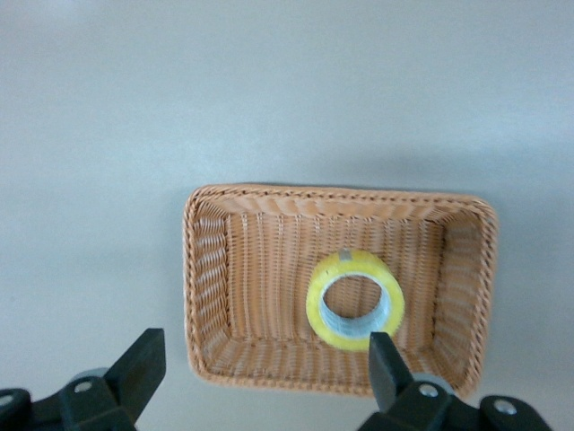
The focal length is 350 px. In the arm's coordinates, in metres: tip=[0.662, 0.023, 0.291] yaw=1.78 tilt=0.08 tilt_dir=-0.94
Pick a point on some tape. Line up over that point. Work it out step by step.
Tape: at (343, 332)
Where the gripper would land: (299, 240)
Gap right in the image ≈ 0.054 m
Gap up in the image ≈ -0.107 m
Image right, in the arm's axes = (cos(yaw), sin(yaw)) = (cos(1.78), sin(1.78)) = (-0.208, 0.978)
Image up, in the arm's axes = (-sin(yaw), cos(yaw)) = (-0.978, -0.208)
Move = gap right · image right + gap up · image up = 0.054 · (-0.208, 0.978) + (-0.107) · (-0.978, -0.208) = (0.093, 0.075) m
Target = tip + move = (0.662, 0.023) + (0.093, 0.075) = (0.755, 0.098) m
Length of the move = √(0.093² + 0.075²) = 0.119 m
Lined up to begin with (within 0.02 m)? 0.119 ≥ 0.02, so no
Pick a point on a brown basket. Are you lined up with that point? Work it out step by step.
Brown basket: at (256, 240)
Where the gripper would land: (299, 240)
Gap right in the image ≈ -0.056 m
Gap up in the image ≈ 0.001 m
Image right, in the arm's axes = (cos(yaw), sin(yaw)) = (cos(1.78), sin(1.78)) = (-0.208, 0.978)
Image up, in the arm's axes = (-sin(yaw), cos(yaw)) = (-0.978, -0.208)
Move = gap right · image right + gap up · image up = -0.056 · (-0.208, 0.978) + 0.001 · (-0.978, -0.208) = (0.011, -0.055) m
Target = tip + move = (0.662, 0.023) + (0.011, -0.055) = (0.673, -0.032) m
Length of the move = √(0.011² + (-0.055)²) = 0.056 m
Lined up (within 0.02 m)? 0.056 ≥ 0.02, so no
